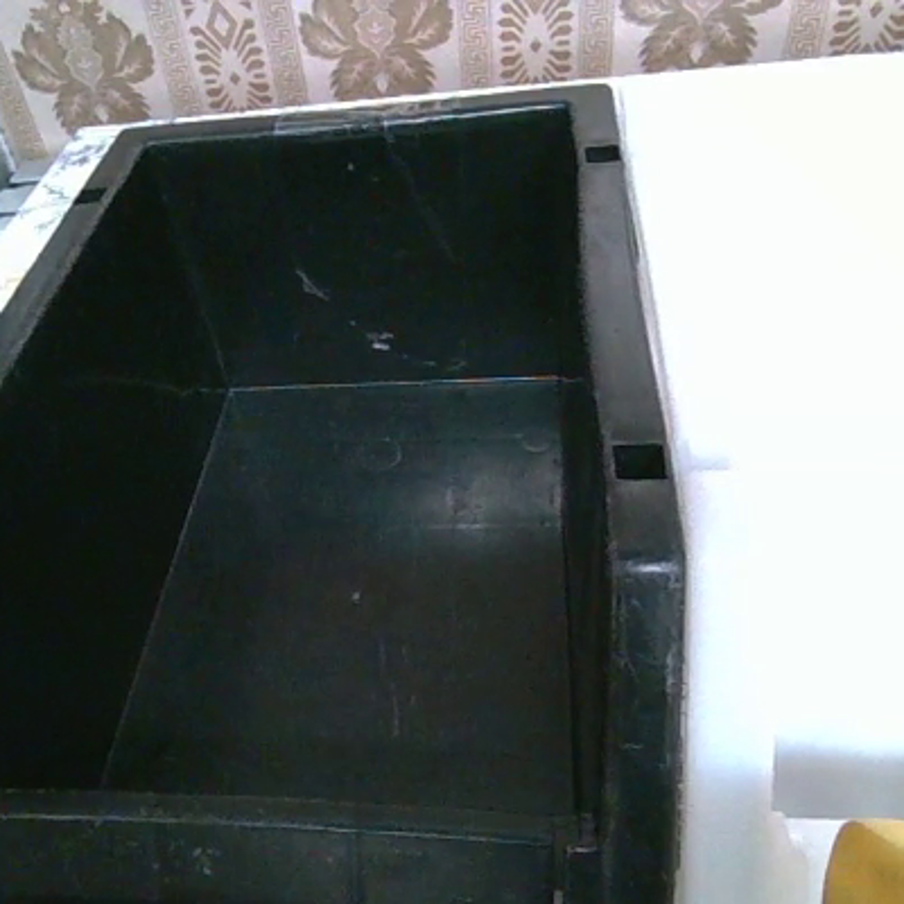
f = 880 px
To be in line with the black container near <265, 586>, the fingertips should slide three centimetres left.
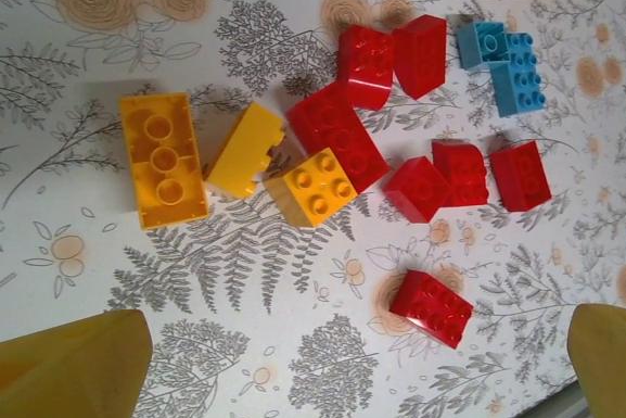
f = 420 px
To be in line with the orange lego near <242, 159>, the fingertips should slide six centimetres left.
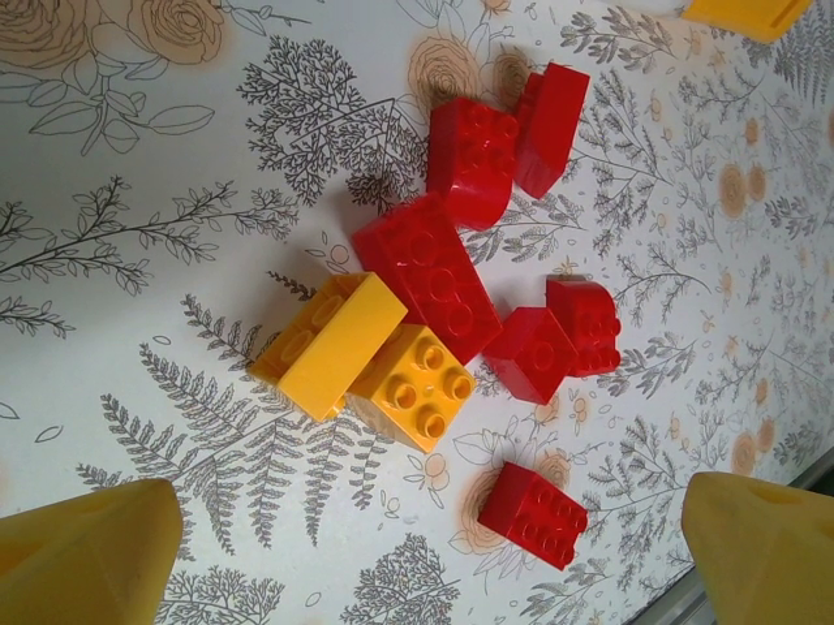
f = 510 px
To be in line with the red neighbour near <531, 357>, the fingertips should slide five centimetres right.
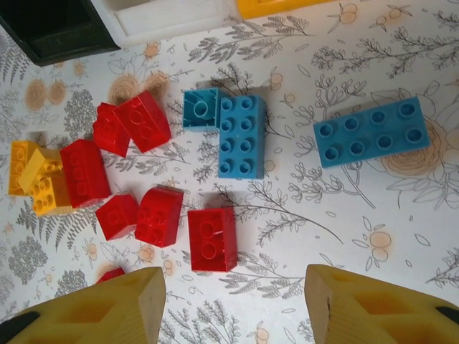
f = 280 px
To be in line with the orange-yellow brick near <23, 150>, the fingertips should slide twenty-four centimetres left.
